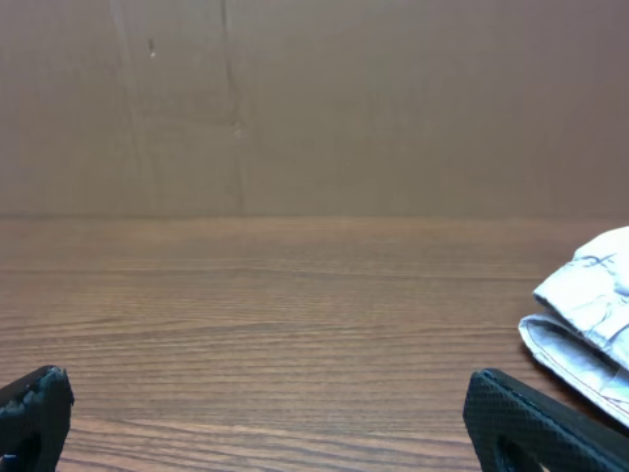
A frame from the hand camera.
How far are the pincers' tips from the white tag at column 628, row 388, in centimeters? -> About 30.2 centimeters.
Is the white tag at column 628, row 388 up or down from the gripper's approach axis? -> Down.
